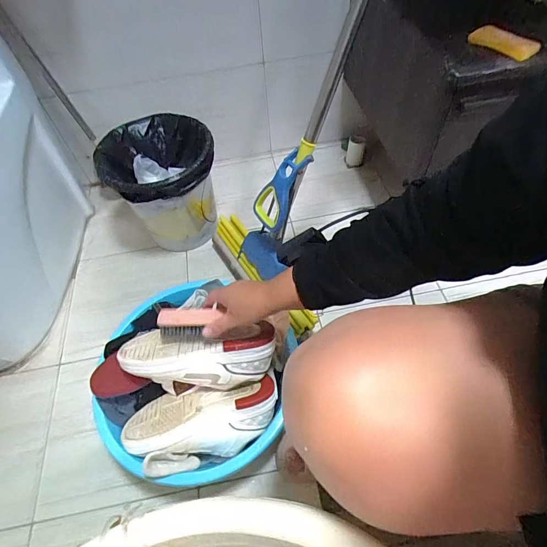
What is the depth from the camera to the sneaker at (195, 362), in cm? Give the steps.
Edges: (117, 362), (273, 350)
True size across the line of sight ≈ 26.5 cm
Size in the image = √((273 − 117)² + (362 − 350)²) = 156 px
Focal length ≈ 360 px
Distance from the camera = focal length × true size / size in the image = 360 × 26.5 / 156 = 61.2 cm
